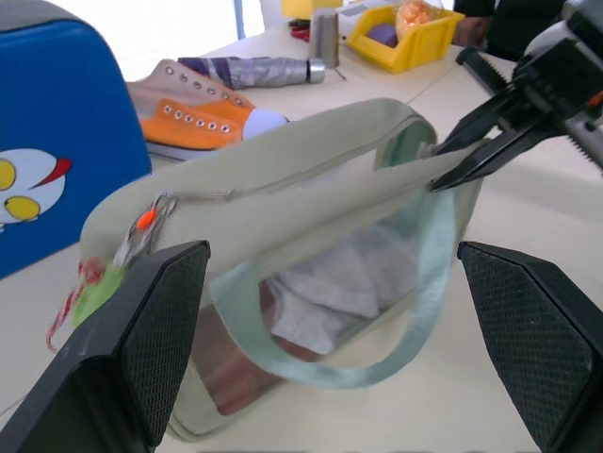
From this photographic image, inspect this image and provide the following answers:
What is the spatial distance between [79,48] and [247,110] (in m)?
0.20

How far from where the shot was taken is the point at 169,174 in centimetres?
17.2

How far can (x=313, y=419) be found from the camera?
0.789 feet

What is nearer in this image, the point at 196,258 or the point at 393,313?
the point at 196,258

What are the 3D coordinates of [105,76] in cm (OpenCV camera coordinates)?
(-15.7, -12.1, 29.3)

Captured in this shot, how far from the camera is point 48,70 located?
26.4 cm

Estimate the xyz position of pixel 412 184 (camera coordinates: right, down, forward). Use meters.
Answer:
(0.059, -0.024, 0.200)

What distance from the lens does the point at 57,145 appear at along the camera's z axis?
0.963ft

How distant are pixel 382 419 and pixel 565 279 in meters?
0.20

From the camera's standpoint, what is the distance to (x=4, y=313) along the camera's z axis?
30.2cm

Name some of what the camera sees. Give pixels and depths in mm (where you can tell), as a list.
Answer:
- orange shoe (203, 118): 440 mm
- green plush keychain (97, 291)

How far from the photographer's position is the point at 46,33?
256 millimetres

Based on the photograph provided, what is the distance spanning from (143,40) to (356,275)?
31.66 inches

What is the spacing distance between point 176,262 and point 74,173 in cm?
29.4

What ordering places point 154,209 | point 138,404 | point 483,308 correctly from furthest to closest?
point 154,209, point 483,308, point 138,404

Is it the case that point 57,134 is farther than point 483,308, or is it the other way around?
point 57,134

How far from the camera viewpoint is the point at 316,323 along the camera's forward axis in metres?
0.27

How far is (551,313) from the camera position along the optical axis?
0.07 m
